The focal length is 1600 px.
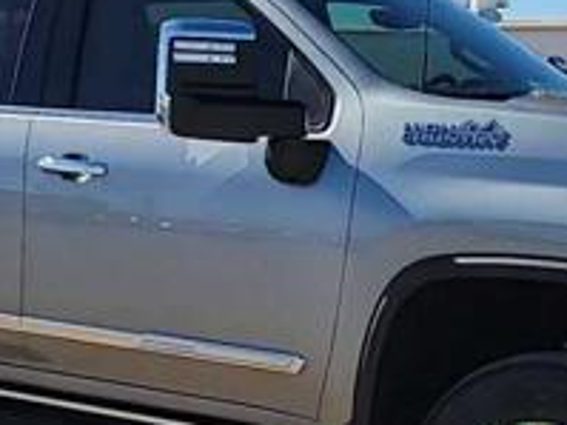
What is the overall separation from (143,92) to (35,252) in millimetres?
646

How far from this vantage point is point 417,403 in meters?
4.92

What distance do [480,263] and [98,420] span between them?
1528 millimetres

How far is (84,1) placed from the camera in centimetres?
555

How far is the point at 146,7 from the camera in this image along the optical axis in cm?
544

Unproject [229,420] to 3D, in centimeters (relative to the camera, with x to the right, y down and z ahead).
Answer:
(-17, 66, 506)

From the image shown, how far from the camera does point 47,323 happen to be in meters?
5.34

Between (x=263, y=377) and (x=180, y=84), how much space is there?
94cm

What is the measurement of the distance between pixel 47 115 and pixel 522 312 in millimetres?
1755

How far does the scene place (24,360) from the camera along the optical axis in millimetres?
5486

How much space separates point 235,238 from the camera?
489 centimetres

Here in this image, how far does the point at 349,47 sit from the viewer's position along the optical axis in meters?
5.00

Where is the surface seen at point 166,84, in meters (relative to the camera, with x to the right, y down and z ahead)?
(-0.36, -0.39, 4.90)

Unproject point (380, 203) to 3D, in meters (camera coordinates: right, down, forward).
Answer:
(0.28, -0.02, 4.68)

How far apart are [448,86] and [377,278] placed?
0.76 metres

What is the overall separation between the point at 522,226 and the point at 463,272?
0.71 feet

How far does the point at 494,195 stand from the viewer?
178 inches

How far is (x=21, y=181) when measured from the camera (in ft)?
17.6
